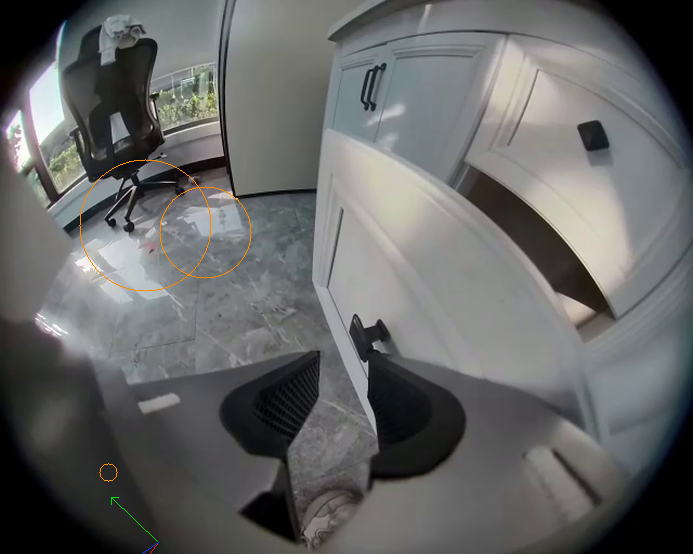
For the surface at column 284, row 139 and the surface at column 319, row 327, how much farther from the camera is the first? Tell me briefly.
Something like 22.9 centimetres.
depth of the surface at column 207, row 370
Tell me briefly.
Looks like 32.0 centimetres.
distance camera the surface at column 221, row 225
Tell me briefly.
The depth is 65.3 centimetres.
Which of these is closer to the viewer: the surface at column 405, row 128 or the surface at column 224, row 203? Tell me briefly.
That would be the surface at column 405, row 128.
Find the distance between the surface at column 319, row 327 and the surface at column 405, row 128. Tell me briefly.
That's roughly 52.7 centimetres.
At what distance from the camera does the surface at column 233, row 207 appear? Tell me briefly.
Close to 75.3 centimetres.
